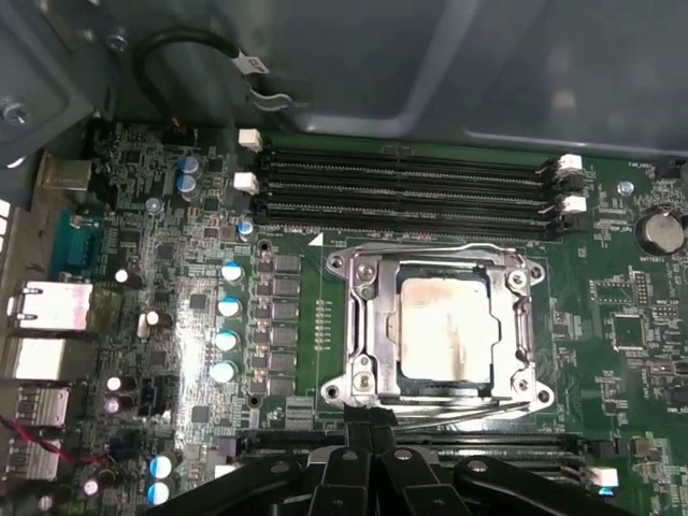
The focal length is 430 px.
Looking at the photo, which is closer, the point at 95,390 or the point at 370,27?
the point at 370,27

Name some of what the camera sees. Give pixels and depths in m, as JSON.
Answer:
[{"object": "motherboard", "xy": [129, 215], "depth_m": 0.189}, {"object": "cpu", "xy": [445, 328], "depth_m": 0.185}]

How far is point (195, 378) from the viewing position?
0.178m

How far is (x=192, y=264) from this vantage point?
0.188 metres

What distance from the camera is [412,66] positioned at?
0.164 metres

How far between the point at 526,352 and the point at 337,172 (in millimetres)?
118

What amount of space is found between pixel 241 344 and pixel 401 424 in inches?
2.99

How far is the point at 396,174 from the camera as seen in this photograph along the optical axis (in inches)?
7.92

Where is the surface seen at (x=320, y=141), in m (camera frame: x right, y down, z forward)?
(-0.010, -0.059, 0.206)

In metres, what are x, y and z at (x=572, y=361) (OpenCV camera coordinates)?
(0.107, 0.045, 0.196)

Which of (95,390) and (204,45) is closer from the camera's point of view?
(204,45)

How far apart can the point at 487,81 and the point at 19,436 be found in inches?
8.72

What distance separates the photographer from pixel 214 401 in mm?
177

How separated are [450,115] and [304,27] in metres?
0.079

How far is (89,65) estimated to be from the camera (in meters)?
0.141

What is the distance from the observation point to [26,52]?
115mm

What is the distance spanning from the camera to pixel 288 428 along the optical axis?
17.7 cm
